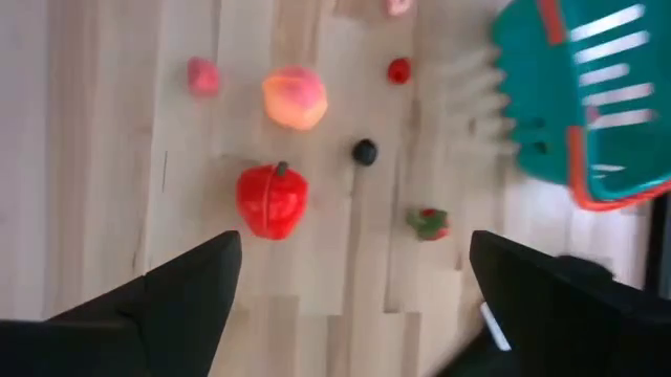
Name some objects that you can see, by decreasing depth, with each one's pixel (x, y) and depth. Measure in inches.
1. teal plastic basket: [600, 67], 14.9 in
2. red raspberry: [399, 69], 12.5 in
3. black berry: [365, 152], 12.2 in
4. pink fruit: [202, 73], 10.8 in
5. peach: [296, 97], 10.5 in
6. red bell pepper: [272, 200], 10.4 in

